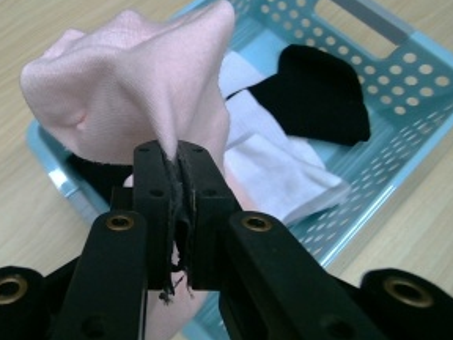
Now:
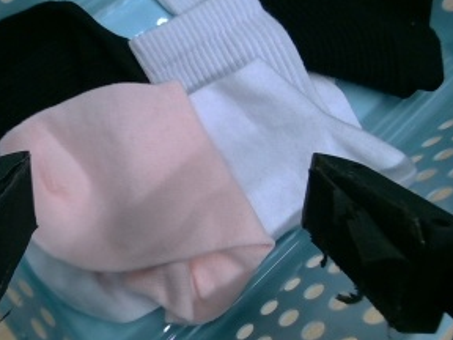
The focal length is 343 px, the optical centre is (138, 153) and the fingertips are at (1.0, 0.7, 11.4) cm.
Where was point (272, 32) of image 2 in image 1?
[264, 117]
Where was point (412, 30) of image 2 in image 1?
[349, 107]
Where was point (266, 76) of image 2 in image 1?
[260, 142]
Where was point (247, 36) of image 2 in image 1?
[250, 120]
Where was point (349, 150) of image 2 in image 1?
[311, 178]
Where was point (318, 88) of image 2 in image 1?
[295, 145]
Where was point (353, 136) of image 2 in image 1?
[312, 171]
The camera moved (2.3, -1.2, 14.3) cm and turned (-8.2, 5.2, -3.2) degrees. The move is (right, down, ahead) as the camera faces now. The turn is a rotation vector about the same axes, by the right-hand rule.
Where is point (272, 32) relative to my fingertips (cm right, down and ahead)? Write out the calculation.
Same point in image 1: (264, 117)
Lens distortion: small
With the camera's turn undone = (264, 117) rotated by (8.2, -5.2, 3.2) degrees = (235, 74)
Parallax in y = 74 - 32 = 42 px
Pixels from centre = 74 - 153 = -79 px
Depth = (focal length * move down - pixels from centre * move ahead) / parallax = (343 * (-1.2) - (-79) * 14.3) / 42 = (-411.6 - (-1129.7)) / 42 = 718.1 / 42 = 17.1 cm
Right of the camera = (x - centre x) * depth / focal length = (272 - 138) * 17.1 / 343 = 6.7 cm
Down from the camera = (y - centre y) * depth / focal length = (32 - 153) * 17.1 / 343 = -6.0 cm
Offset = (right, down, depth) - fingertips = (6.7, -6.0, 17.1) - (1.0, 0.7, 11.4) = (5.7, -6.7, 5.7) cm
Between the fingers? no
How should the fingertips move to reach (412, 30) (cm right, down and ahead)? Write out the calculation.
Same point in image 1: (349, 107)
Lens distortion: small
With the camera's turn undone = (349, 107) rotated by (8.2, -5.2, 3.2) degrees = (317, 70)
Parallax in x = 317 - 412 = -95 px
Pixels from centre = 317 - 138 = 179 px
Depth = (focal length * move right - pixels from centre * move ahead) / parallax = (343 * 2.3 - 179 * 14.3) / (-95) = (788.9 - 2559.7) / (-95) = -1770.8 / (-95) = 18.6 cm
Right of the camera ~ 15.1 cm
Down from the camera ~ -6.7 cm
Offset = (right, down, depth) - fingertips = (15.1, -6.7, 18.6) - (1.0, 0.7, 11.4) = (14.1, -7.4, 7.2) cm
Between the fingers? no
